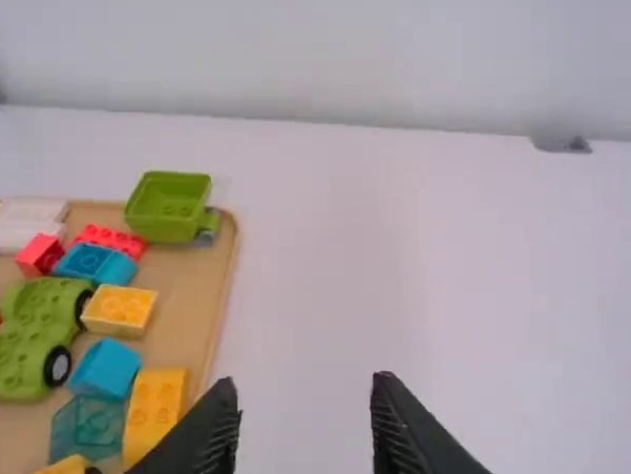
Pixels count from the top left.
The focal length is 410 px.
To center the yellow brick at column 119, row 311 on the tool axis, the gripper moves 14 cm to the left and 10 cm down.
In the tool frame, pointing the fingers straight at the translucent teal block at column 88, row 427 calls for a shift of 14 cm to the left and 14 cm down.
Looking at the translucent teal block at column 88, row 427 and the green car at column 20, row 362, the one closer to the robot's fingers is the translucent teal block.
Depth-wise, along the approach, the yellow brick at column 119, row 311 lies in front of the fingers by 18 cm.
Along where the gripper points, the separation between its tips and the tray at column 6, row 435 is 12 cm.
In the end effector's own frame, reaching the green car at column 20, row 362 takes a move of 19 cm to the left, 12 cm down and 14 cm forward.
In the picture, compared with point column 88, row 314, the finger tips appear lower.
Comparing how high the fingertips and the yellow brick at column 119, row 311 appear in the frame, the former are lower.
